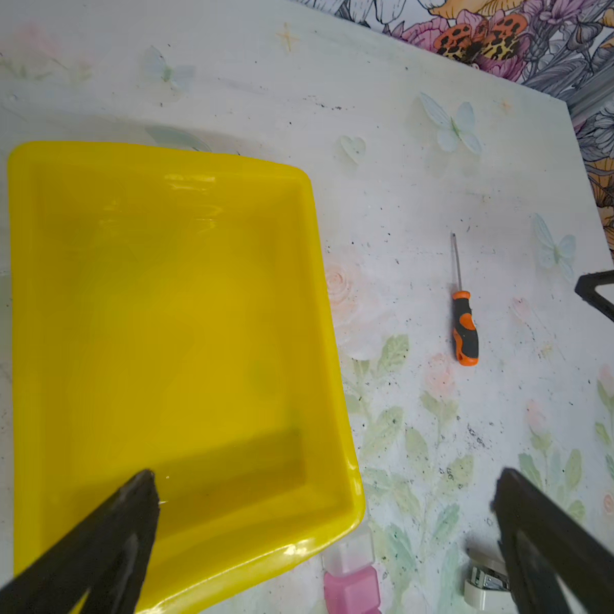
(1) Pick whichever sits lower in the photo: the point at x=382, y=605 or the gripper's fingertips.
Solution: the point at x=382, y=605
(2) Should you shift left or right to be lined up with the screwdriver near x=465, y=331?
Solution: right
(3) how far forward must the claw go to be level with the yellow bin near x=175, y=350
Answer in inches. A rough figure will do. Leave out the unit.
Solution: 6
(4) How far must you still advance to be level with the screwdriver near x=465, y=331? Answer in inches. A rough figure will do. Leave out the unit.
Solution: 10
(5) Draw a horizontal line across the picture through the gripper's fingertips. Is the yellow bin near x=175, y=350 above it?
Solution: yes
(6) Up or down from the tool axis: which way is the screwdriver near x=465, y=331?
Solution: down
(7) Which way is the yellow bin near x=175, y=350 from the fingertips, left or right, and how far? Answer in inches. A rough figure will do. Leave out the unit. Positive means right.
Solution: -5
